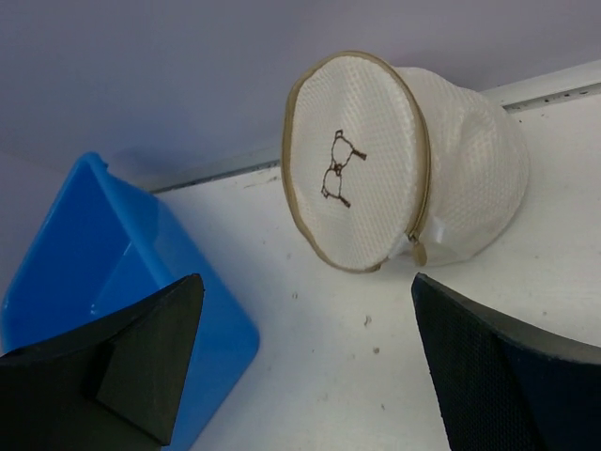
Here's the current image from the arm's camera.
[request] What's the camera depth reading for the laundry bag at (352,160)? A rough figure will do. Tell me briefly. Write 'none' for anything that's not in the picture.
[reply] 26cm, roughly.
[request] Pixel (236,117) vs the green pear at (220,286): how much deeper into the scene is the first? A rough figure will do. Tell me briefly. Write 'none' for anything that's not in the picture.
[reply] none
